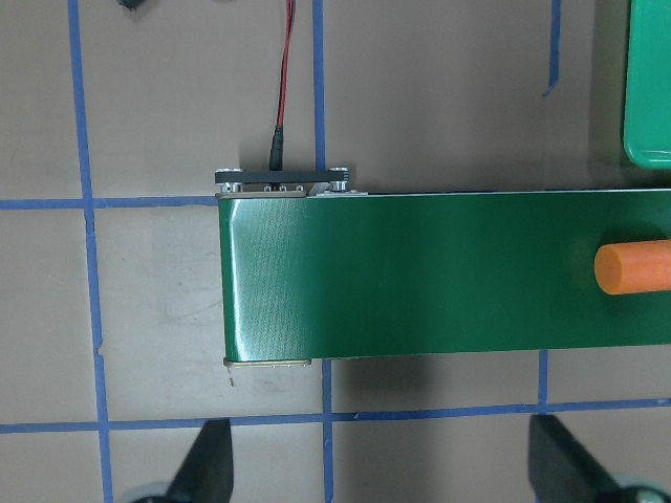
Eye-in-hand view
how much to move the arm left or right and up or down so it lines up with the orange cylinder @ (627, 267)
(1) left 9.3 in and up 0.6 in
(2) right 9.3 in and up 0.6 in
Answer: (2)
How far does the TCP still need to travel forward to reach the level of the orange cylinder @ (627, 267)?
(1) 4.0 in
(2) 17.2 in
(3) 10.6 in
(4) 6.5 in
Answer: (3)
